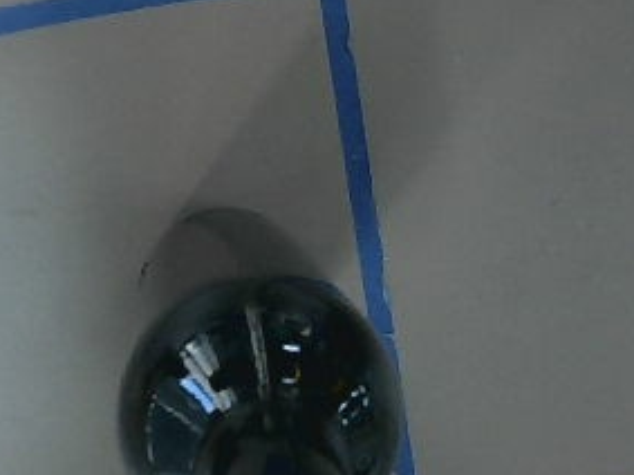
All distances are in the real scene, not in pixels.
How much distance lies between the spot at pixel x=390, y=397 and the spot at pixel x=350, y=453, point to point?
Answer: 24 millimetres
Say whether the spot at pixel x=305, y=36 is located less than 700 millimetres from the camera that shot this.
Answer: yes
From where the camera is, is the spot at pixel x=350, y=453 the more distant one compared to the spot at pixel x=628, y=16?
Answer: no
Find the distance between the spot at pixel x=187, y=310 and the camera.
Answer: 263 millimetres
The spot at pixel x=231, y=382 further away than the spot at pixel x=361, y=61?
Answer: no
What's the range from the camera to the spot at pixel x=390, y=397?
Answer: 267 millimetres
Tell me how far it is between the spot at pixel x=628, y=16 and the spot at pixel x=187, y=310.
Answer: 240 millimetres
